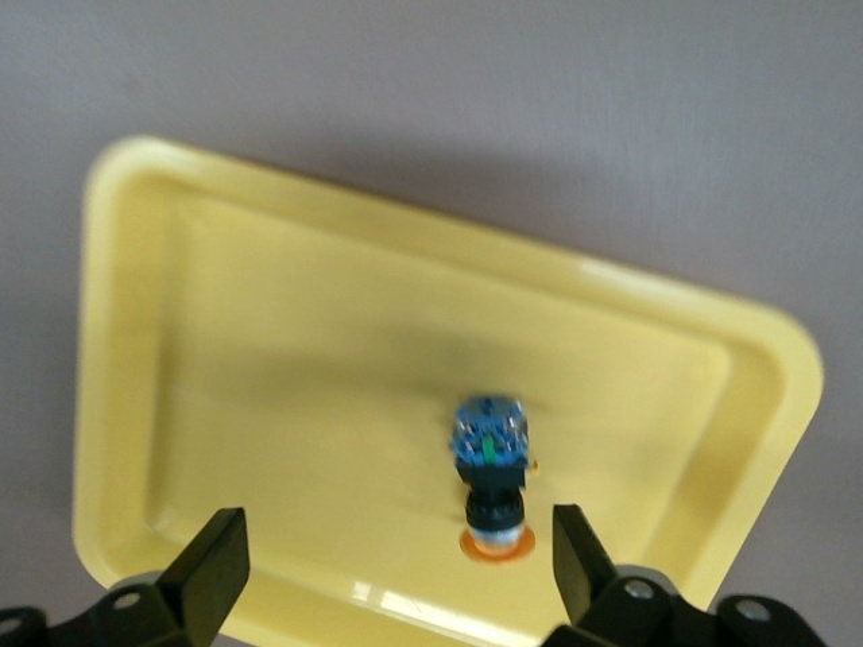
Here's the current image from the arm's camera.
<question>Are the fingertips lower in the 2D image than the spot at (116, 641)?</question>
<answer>No.</answer>
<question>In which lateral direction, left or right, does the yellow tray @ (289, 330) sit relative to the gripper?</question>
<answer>Left.</answer>
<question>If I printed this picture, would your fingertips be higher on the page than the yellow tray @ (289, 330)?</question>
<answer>No.</answer>
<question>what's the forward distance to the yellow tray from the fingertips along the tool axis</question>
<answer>Around 115 mm.</answer>
